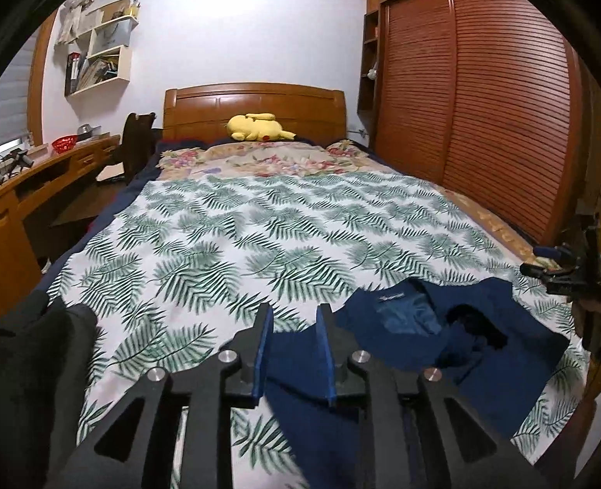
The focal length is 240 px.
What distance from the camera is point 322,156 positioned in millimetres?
1387

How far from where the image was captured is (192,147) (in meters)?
1.35

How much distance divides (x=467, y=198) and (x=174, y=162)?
147.7cm

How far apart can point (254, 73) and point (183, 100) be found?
577mm

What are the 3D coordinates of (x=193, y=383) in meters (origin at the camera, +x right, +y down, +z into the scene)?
(-0.036, 0.046, 0.064)

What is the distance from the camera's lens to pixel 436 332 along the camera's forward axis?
0.29 m

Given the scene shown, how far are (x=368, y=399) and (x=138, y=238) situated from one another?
0.59 metres

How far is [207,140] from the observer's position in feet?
4.90

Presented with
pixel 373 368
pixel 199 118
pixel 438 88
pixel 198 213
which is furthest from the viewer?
pixel 199 118

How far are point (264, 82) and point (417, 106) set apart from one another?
1.16m

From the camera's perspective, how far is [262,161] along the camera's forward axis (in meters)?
1.29

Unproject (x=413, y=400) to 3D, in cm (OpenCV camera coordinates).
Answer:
(3.8, 5.1, 6.0)

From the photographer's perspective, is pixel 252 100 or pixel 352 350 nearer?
pixel 352 350

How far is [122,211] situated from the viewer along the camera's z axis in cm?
60.5

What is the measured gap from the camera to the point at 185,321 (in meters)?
0.30

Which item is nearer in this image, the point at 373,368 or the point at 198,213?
the point at 373,368

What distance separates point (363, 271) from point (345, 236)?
0.445ft

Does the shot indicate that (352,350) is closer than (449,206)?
Yes

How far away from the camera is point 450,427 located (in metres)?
0.04

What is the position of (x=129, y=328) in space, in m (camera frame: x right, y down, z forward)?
(-0.258, 0.124, 0.275)

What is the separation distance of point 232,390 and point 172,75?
6.710 ft

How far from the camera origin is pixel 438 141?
104.2 cm

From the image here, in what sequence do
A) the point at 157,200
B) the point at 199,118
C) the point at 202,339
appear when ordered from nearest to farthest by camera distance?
the point at 202,339
the point at 157,200
the point at 199,118
